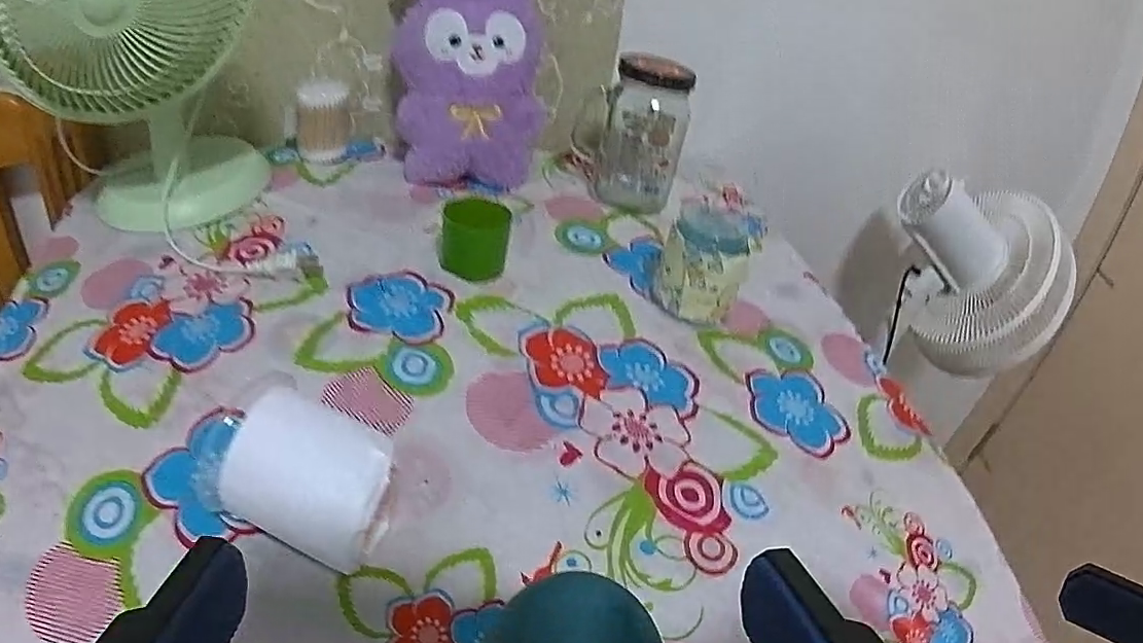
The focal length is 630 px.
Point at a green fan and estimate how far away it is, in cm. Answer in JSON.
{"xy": [124, 22], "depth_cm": 33.2}
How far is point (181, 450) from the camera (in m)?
0.328
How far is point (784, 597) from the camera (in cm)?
9.4
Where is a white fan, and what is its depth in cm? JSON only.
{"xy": [978, 279], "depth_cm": 63.9}
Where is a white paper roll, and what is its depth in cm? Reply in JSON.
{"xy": [310, 479], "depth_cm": 25.6}
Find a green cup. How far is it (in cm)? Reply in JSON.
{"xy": [476, 238], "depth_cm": 44.8}
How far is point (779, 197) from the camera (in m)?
0.769
